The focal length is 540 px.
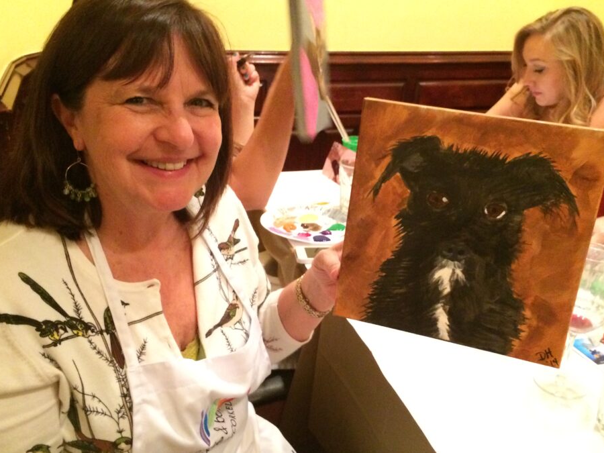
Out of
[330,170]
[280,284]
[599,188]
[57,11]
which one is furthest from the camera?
[57,11]

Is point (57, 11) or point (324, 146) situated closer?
point (57, 11)

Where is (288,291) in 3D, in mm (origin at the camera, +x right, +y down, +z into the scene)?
(-26, 130, 1080)

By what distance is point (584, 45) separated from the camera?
1.95 m

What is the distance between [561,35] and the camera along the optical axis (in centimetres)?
195

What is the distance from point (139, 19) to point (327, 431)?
94 cm

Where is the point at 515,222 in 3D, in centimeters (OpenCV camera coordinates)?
(29, -1, 74)

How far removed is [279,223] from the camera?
4.92 ft

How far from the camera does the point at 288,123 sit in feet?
4.46

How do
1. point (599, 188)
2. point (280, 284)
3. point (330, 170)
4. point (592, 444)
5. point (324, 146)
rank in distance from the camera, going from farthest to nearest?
point (324, 146)
point (330, 170)
point (280, 284)
point (592, 444)
point (599, 188)

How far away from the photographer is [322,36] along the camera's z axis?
0.80 metres

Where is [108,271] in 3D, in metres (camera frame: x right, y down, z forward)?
(-0.30, 0.07, 0.85)

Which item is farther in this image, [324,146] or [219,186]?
[324,146]

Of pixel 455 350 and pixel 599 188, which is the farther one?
pixel 455 350

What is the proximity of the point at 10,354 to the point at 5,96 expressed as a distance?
162cm

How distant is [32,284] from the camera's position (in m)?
0.78

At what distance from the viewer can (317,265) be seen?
0.97 metres

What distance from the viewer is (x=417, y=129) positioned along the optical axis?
73 cm

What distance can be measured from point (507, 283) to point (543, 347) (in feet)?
0.35

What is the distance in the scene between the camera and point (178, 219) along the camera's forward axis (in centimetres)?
102

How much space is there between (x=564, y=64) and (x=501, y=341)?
61.1 inches

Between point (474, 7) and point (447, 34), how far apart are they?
8.5 inches

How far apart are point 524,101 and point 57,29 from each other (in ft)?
6.70
